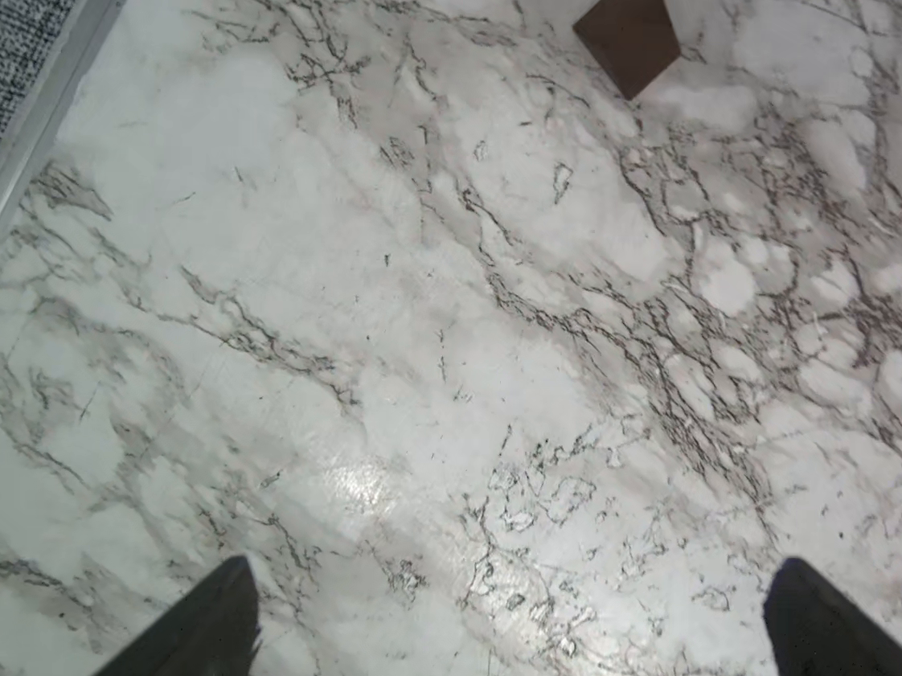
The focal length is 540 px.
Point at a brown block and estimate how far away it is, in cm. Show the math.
Pixel: (625, 29)
Edges: (600, 0), (663, 69)
Apparent size = √((663 - 600)² + (69 - 0)²) = 93 px
Real size ≈ 3.7 cm
Distance = focal length · real size / apparent size = 540 · 3.7 / 93 = 21.5 cm
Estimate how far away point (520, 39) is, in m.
0.23
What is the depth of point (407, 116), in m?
0.24
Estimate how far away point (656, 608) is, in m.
0.24
